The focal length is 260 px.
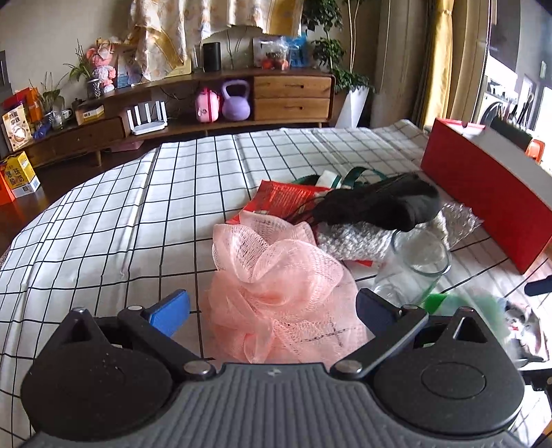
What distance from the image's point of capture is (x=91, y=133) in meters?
1.283

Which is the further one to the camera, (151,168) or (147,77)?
(147,77)

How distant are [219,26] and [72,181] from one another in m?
1.399

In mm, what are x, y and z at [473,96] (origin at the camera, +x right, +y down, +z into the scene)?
(1358, -903, 1182)

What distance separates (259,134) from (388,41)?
1546 millimetres

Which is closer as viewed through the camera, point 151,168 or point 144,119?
point 151,168

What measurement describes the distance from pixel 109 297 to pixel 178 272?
0.273ft

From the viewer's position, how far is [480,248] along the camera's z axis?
0.280 metres

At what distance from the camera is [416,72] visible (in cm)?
133.4

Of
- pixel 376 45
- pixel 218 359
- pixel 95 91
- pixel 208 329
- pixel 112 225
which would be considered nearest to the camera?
pixel 218 359

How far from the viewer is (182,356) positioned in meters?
0.065

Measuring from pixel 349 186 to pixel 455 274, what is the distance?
0.183 m

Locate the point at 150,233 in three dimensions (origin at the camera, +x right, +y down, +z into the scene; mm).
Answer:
(-153, 5, 297)

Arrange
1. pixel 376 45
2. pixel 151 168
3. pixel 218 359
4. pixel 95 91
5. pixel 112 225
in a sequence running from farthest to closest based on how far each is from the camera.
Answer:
pixel 376 45 > pixel 95 91 > pixel 151 168 > pixel 112 225 > pixel 218 359

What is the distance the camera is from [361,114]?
5.937 ft

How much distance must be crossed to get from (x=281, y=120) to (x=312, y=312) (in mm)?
1592

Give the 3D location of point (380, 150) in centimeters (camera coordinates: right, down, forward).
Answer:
(22.2, -16.4, 48.9)

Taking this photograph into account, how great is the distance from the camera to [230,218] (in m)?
0.321

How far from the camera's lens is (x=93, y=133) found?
1.290 metres

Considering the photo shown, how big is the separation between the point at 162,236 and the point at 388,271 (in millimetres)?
249

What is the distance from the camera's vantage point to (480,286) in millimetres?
233

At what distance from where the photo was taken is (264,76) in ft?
4.422

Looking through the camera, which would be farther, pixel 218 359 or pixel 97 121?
pixel 97 121
